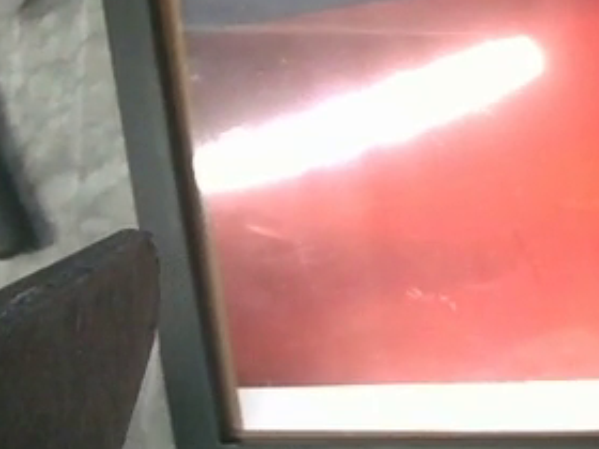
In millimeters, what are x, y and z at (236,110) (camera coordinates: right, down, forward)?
(-22, -42, 340)

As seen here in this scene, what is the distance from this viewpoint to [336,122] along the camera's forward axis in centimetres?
32.2

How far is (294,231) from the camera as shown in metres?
0.338

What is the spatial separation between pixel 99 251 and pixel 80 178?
26.4 cm

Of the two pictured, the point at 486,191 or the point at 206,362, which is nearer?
the point at 486,191

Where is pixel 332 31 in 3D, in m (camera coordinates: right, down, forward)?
(0.012, -0.066, 0.317)

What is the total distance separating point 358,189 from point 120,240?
186mm

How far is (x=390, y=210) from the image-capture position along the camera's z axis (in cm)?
31.8

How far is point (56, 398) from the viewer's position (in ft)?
0.393

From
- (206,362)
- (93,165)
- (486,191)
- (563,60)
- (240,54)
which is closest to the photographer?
(563,60)

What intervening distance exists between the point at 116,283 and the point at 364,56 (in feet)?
0.632

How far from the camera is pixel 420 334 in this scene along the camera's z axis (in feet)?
1.055

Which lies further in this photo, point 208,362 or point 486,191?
point 208,362

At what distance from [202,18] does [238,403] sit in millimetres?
143

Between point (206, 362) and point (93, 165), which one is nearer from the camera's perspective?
point (206, 362)

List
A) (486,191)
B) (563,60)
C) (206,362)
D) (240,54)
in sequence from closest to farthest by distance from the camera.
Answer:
(563,60), (486,191), (240,54), (206,362)

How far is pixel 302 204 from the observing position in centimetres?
33.4

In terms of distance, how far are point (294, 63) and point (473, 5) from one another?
0.068 meters

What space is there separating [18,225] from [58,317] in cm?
29.4

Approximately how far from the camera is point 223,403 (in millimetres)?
366

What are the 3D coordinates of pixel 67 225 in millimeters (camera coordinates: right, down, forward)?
(-92, -1, 402)

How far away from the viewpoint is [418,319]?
32.1 centimetres

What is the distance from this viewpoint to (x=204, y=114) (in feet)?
1.140
